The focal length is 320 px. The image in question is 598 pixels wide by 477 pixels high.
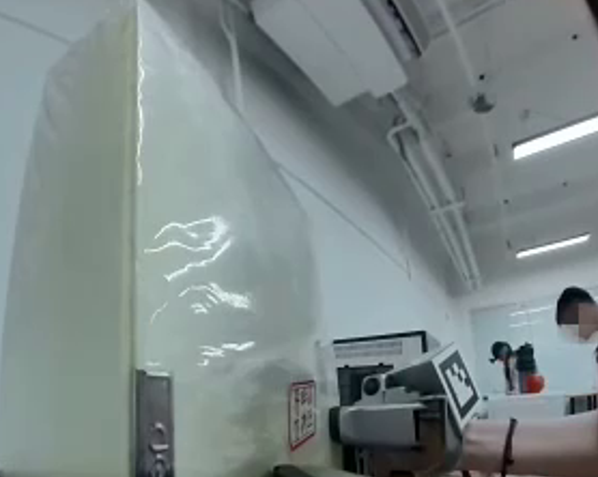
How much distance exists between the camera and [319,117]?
2.342m

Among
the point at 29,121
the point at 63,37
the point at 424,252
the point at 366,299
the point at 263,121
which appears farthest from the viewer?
the point at 424,252

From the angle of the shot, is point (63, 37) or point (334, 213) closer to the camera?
point (63, 37)

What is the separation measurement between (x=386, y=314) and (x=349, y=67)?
155.1 cm

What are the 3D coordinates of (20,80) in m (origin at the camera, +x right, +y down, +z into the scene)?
(-0.649, -0.465, 0.618)

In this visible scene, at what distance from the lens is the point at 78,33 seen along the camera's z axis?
0.835 metres

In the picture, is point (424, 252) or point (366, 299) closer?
point (366, 299)

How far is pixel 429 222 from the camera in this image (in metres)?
4.239

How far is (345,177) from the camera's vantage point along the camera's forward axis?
2.366 meters

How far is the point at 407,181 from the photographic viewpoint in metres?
3.707

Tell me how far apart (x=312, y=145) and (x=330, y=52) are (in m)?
0.524

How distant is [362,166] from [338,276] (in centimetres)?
128.4

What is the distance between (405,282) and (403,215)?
0.766 metres

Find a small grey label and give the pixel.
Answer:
[153,471]

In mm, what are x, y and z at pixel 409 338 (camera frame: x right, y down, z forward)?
(341, 280, 998)

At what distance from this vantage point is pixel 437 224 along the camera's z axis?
3.711 meters

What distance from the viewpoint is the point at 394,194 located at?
3409mm

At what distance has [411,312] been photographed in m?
2.981
